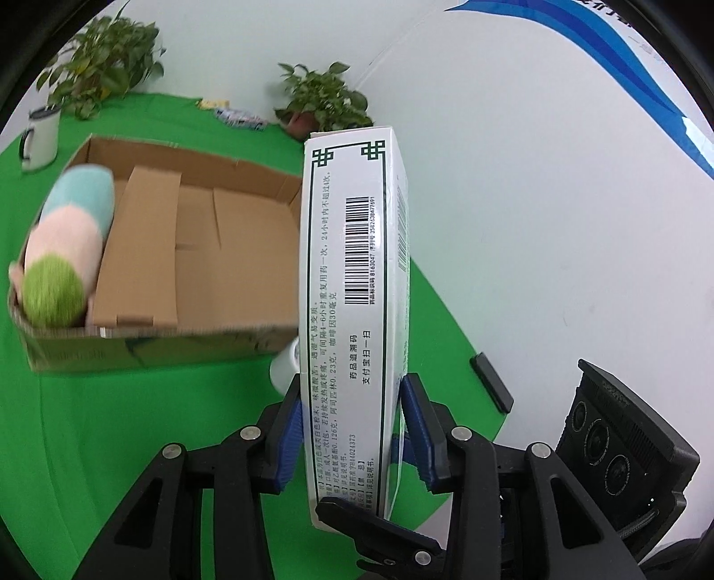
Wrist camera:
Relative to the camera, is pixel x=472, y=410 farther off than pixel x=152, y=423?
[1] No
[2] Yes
[2] Yes
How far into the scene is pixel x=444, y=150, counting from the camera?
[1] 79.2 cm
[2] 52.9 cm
[1] 79.2 cm
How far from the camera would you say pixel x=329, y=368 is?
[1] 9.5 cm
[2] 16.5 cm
[1] 9.5 cm
